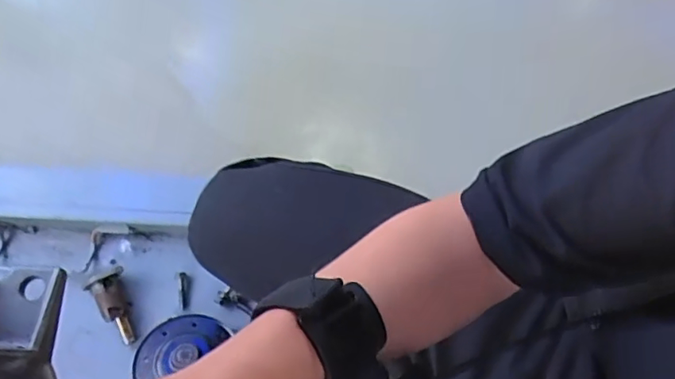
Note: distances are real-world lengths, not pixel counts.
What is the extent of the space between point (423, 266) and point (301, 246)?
0.26 metres

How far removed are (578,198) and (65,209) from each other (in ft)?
1.99

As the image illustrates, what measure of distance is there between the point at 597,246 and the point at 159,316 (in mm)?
537

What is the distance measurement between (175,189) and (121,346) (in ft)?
0.63

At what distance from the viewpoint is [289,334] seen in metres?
0.23

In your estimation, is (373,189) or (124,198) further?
(124,198)

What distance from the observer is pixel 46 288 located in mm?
298

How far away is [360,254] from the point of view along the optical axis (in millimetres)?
291

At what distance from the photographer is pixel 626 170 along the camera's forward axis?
24.9 cm

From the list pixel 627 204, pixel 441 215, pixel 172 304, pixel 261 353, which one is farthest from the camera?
pixel 172 304

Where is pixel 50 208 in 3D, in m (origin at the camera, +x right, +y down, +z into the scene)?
(-0.344, 0.023, 0.682)

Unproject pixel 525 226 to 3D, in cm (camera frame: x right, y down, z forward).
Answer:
(9.4, 1.8, 28.4)

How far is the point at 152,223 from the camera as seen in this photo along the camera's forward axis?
68.0 cm

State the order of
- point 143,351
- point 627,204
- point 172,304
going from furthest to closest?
point 172,304 > point 143,351 > point 627,204

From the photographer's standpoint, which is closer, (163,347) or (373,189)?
(373,189)

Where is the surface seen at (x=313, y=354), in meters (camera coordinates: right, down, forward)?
(-0.010, 0.069, 0.237)

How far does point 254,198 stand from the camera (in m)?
0.52

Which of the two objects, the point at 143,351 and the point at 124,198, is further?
the point at 124,198

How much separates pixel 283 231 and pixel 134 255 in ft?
0.88

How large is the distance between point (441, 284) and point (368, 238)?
1.71 inches

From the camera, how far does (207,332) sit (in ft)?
2.05

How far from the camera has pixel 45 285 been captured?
30.0cm

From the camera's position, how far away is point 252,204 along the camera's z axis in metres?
0.52
